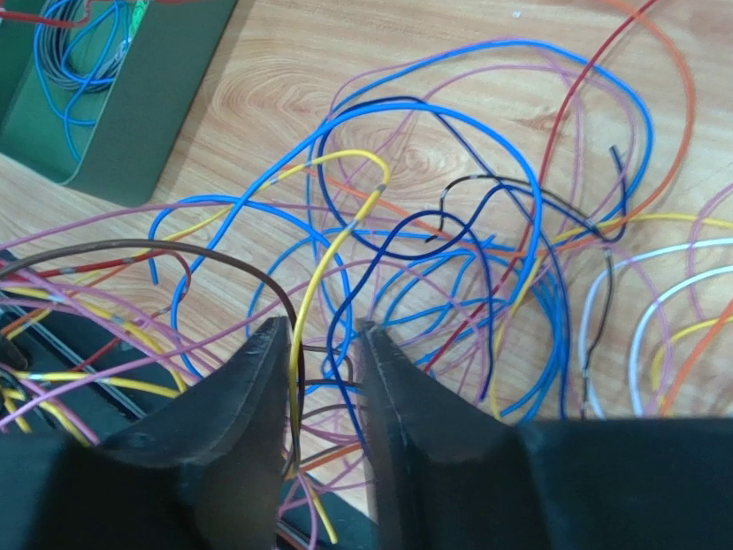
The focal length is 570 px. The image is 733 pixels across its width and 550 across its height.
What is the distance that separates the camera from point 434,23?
302 mm

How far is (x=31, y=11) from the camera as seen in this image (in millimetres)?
423

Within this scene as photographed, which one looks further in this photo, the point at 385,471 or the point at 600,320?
the point at 600,320

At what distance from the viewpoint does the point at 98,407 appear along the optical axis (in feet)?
1.139

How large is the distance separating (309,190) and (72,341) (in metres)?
0.201

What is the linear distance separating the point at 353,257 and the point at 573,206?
107 millimetres

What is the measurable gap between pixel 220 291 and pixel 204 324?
2.1 centimetres

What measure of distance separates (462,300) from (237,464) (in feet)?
0.669

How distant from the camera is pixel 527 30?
281 mm

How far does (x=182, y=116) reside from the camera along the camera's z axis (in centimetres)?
35.5

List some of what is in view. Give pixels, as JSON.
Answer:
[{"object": "yellow cable", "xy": [339, 238]}]

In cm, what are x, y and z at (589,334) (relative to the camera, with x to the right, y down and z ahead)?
(9.3, 2.5, 24.5)

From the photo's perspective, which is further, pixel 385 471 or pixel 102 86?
pixel 102 86

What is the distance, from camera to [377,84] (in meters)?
0.309

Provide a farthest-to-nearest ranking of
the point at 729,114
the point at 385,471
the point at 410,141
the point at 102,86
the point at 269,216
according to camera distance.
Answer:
the point at 102,86, the point at 269,216, the point at 410,141, the point at 729,114, the point at 385,471

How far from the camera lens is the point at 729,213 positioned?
0.234 meters

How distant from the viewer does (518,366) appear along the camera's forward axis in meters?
0.254

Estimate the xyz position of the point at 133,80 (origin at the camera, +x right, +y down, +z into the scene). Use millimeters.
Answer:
(-133, -111, 314)
